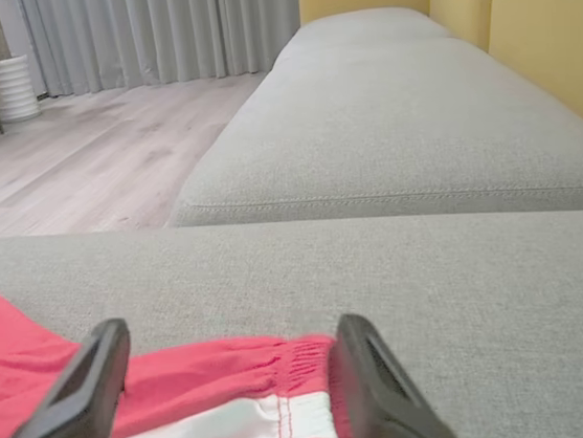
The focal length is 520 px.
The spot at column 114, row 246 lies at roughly 43.2 centimetres from the camera.
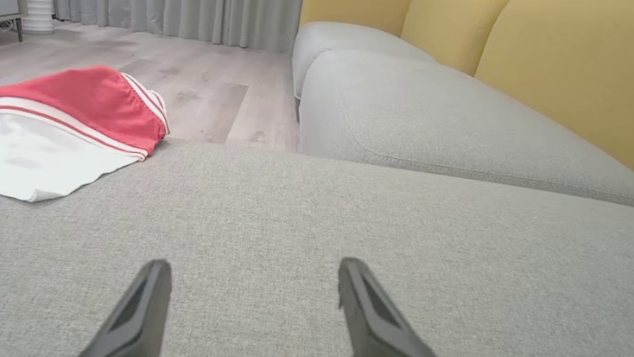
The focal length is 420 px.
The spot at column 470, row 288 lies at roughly 29.6 centimetres from the camera.
